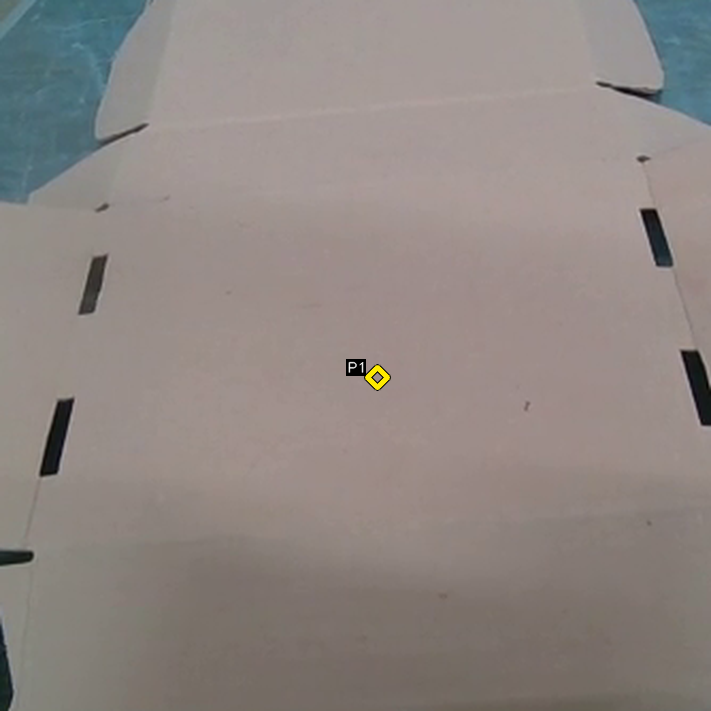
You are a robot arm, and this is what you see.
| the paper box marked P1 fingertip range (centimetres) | 10.4 |
